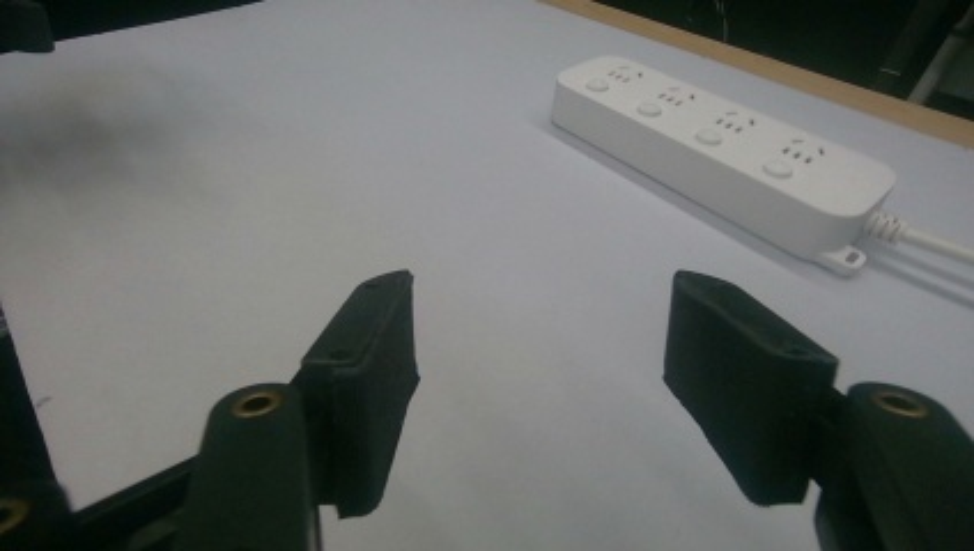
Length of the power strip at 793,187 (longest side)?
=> About 18.8 cm.
